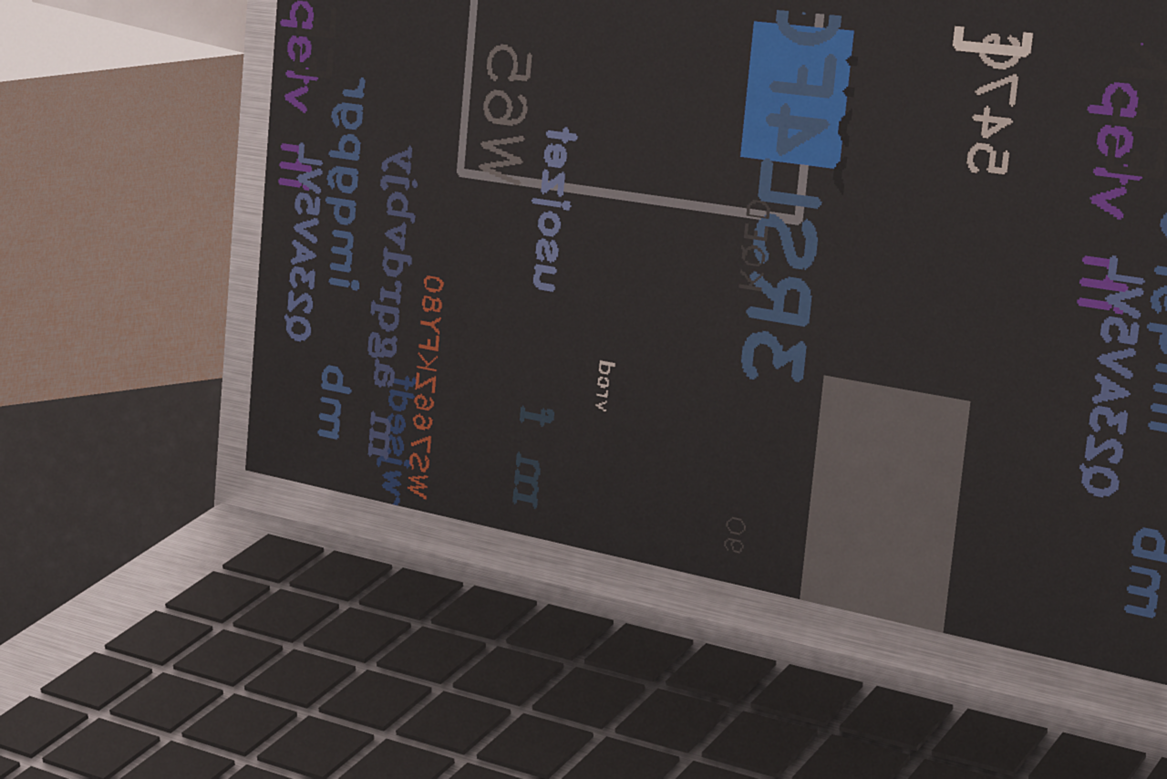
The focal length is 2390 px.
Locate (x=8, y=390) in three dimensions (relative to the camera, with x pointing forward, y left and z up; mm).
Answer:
(3008, 725, -2)

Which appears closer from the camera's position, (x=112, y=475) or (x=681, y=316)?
(x=681, y=316)

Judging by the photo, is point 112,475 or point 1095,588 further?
point 112,475

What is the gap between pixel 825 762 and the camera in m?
0.438

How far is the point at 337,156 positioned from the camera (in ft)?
1.738

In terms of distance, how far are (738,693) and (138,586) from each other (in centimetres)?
14.2

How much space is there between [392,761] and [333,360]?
117 mm

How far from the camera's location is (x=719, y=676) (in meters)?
0.468

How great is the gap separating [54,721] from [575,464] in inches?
4.67

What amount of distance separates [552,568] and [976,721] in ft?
0.344

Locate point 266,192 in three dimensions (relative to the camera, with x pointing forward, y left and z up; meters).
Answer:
(0.541, 0.072, 0.045)

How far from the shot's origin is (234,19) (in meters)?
4.335

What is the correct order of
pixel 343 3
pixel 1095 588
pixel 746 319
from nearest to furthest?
pixel 1095 588 → pixel 746 319 → pixel 343 3

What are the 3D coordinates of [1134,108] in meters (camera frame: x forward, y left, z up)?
(0.432, -0.100, 0.051)

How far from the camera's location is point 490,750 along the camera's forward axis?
45.1 cm

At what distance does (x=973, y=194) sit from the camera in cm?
45.0

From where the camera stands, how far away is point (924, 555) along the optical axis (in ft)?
1.517

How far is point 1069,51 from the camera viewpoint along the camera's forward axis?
438mm

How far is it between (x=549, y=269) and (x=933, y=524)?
0.328 ft

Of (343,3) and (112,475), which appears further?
(112,475)

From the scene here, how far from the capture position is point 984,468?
45.4 centimetres

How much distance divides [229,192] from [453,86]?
3.181 metres

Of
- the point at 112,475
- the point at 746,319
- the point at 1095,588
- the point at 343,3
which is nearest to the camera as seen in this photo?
the point at 1095,588
